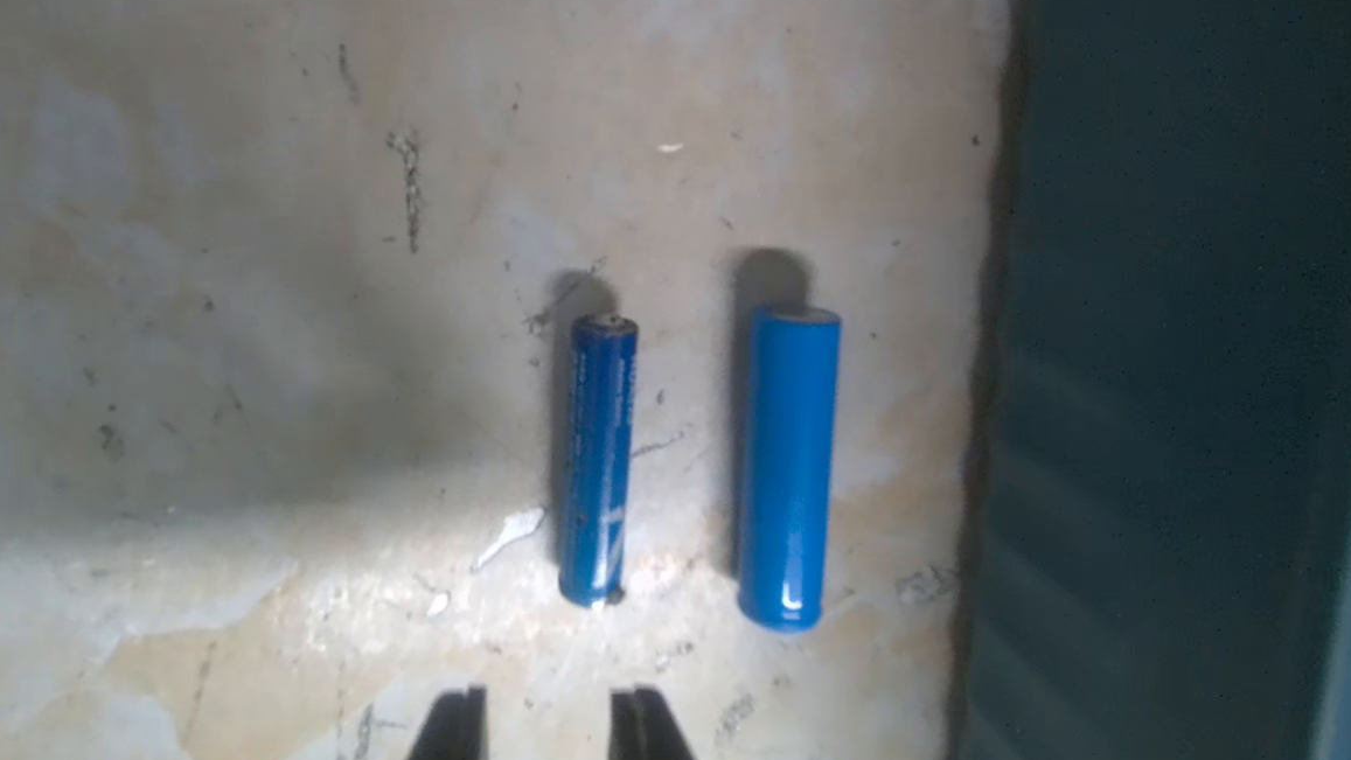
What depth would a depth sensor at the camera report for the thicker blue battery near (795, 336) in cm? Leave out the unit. 11.9
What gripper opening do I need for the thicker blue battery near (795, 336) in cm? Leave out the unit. 1.3
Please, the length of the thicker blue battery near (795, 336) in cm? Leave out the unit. 4.9
